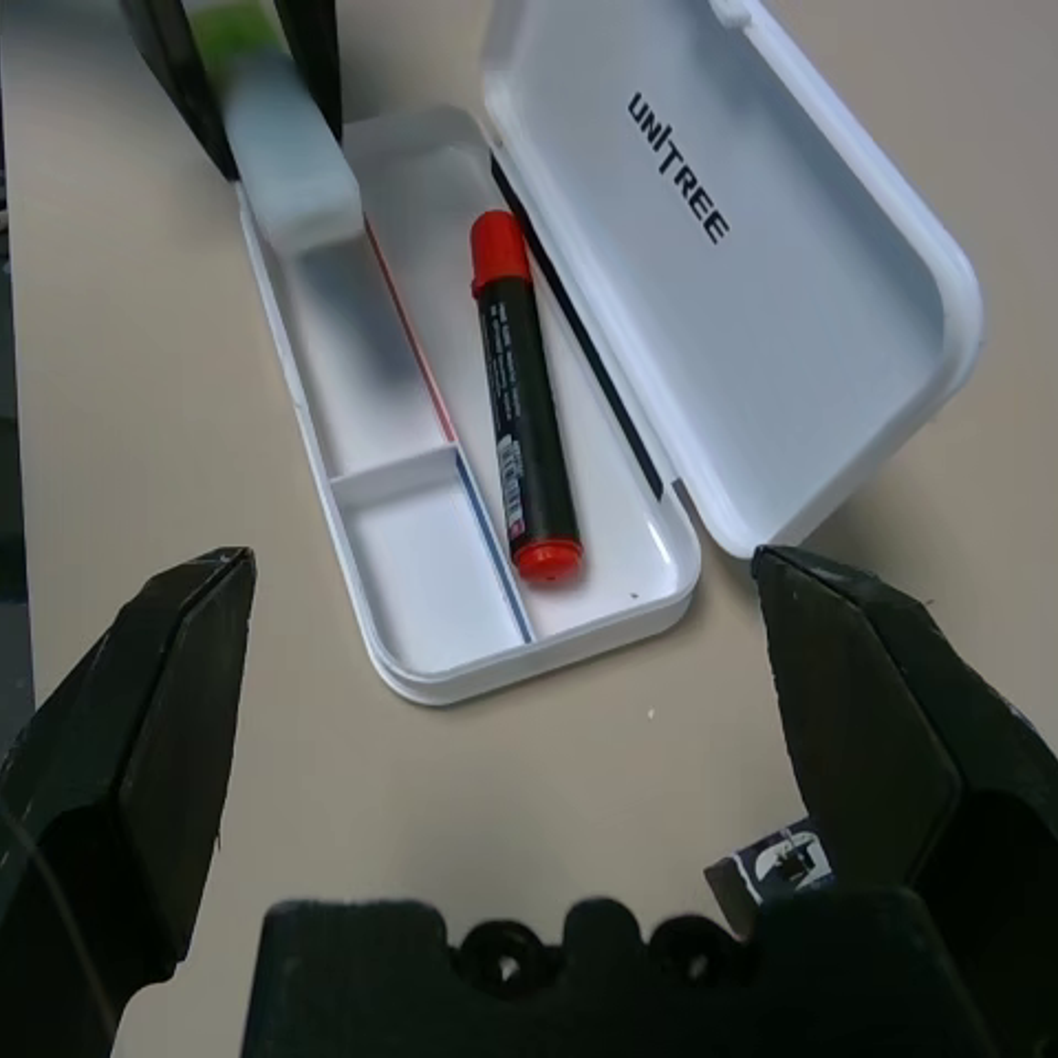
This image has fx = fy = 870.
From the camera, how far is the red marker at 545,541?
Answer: Relative to the camera, the red marker at 545,541 sits at a depth of 217 mm.
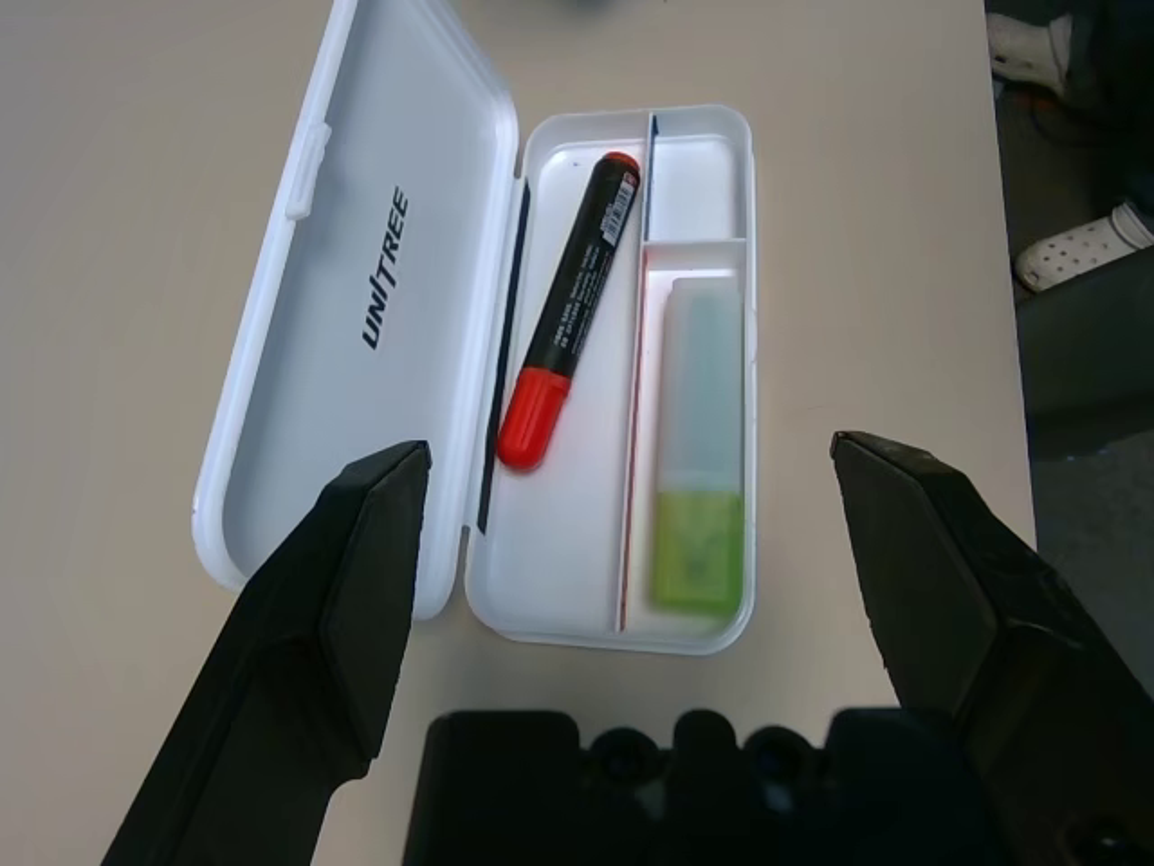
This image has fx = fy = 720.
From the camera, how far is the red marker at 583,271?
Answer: Relative to the camera, the red marker at 583,271 sits at a depth of 248 mm.
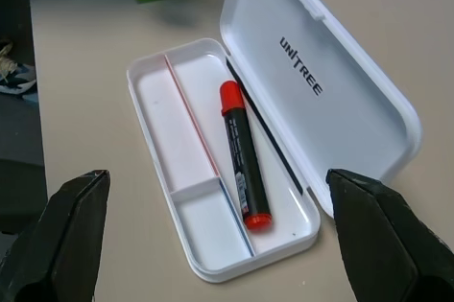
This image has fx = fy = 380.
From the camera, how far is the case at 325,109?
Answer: Relative to the camera, the case at 325,109 sits at a depth of 227 mm.
